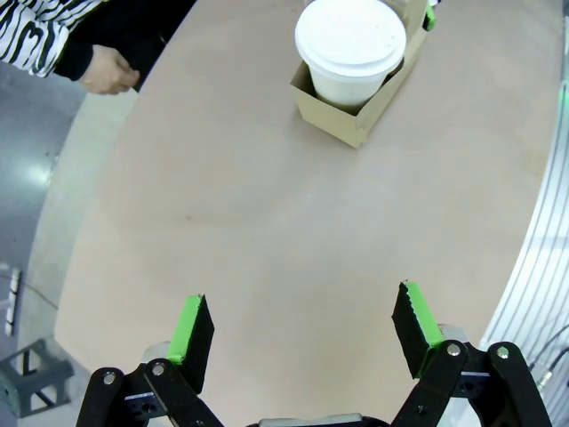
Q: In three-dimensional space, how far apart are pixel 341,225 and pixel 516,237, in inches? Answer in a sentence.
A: The actual distance between pixel 341,225 and pixel 516,237 is close to 9.8 in.
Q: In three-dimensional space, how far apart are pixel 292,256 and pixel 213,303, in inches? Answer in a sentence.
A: The actual distance between pixel 292,256 and pixel 213,303 is close to 4.9 in.
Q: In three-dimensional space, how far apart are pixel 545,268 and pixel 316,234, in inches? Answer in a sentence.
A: The actual distance between pixel 545,268 and pixel 316,234 is close to 18.5 in.
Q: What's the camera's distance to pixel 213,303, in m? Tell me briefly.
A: The distance between the lens and pixel 213,303 is 0.411 m.
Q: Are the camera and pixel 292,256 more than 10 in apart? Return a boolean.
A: True
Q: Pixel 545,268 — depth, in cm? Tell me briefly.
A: Pixel 545,268 is at a depth of 46.7 cm.
